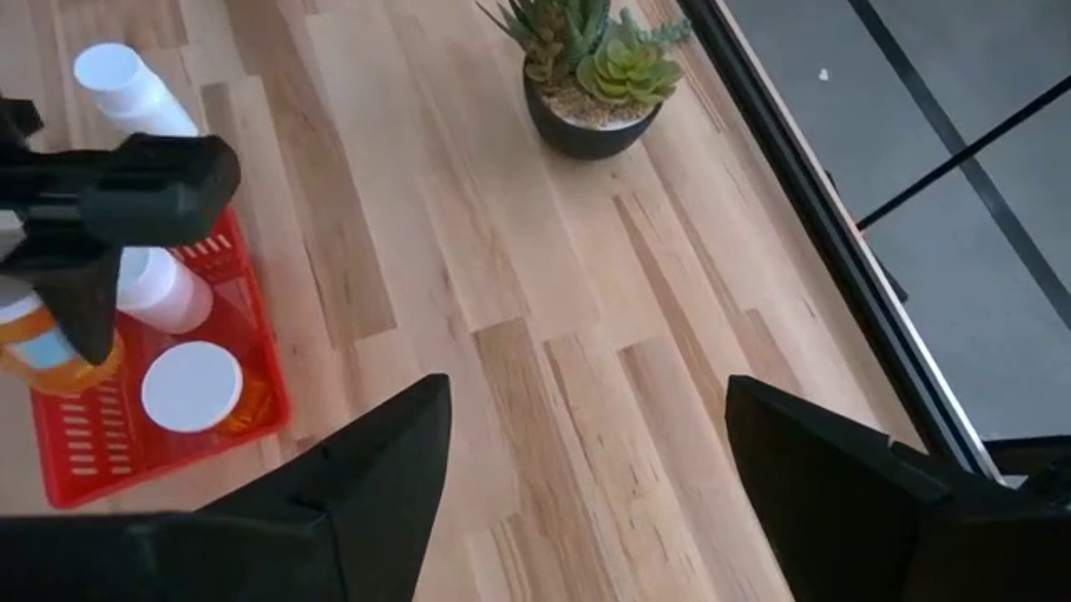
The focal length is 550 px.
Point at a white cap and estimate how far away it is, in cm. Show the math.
Pixel: (191, 385)
Edge pixels: (143, 387), (241, 387)
Span in the image = 241 − 143 = 98 px
True span ≈ 4.7 cm
Depth = focal length × true span ÷ span in the image = 550 × 4.7 ÷ 98 = 26.4 cm
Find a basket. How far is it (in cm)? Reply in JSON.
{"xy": [106, 448], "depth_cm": 29.5}
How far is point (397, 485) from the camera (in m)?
0.077
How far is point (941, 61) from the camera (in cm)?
174.9
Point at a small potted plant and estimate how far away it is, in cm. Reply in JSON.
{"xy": [599, 72], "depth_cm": 35.9}
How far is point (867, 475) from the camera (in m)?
0.067
